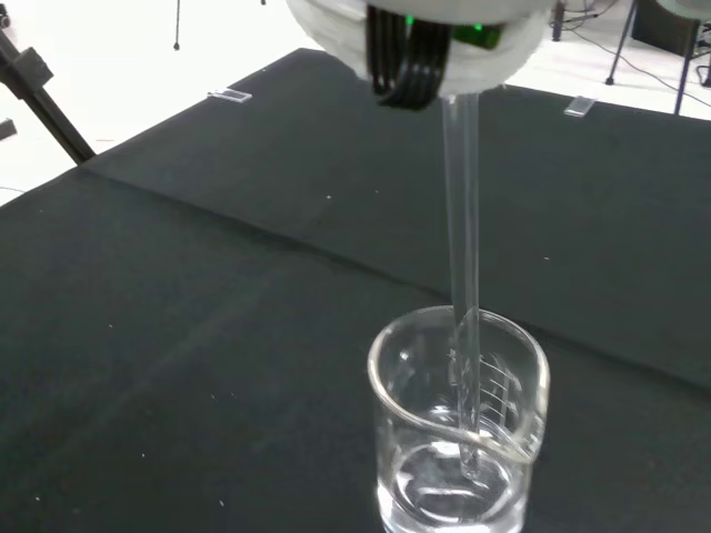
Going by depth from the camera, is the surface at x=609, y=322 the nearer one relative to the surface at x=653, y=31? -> Yes.
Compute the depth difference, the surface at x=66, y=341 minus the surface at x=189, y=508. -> ~9.7 centimetres.
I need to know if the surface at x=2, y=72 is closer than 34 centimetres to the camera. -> No.
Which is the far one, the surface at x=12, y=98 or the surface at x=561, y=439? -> The surface at x=12, y=98.
